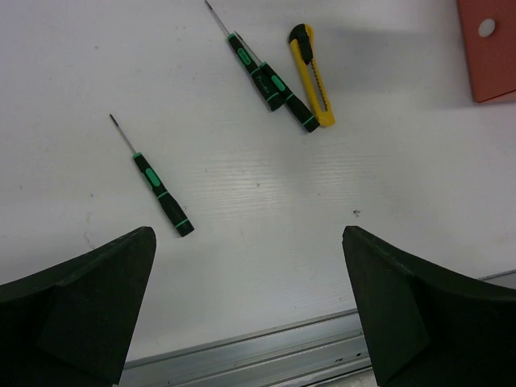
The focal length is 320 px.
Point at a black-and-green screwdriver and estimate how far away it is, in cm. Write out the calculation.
Position in the image: (298, 108)
Endpoints: (235, 32), (315, 128)
Size in the image = √((315 − 235)² + (128 − 32)²) = 125 px
Real size ≈ 14.3 cm
Depth = focal length × real size / size in the image = 320 × 14.3 / 125 = 36.6 cm
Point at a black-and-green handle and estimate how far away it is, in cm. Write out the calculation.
Position in the image: (174, 213)
Endpoints: (135, 154), (188, 233)
Size in the image = √((188 − 135)² + (233 − 154)²) = 95 px
Real size ≈ 9.5 cm
Depth = focal length × real size / size in the image = 320 × 9.5 / 95 = 32.0 cm
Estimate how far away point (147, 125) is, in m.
0.326
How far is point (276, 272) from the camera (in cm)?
35.5
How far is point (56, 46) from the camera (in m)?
0.307
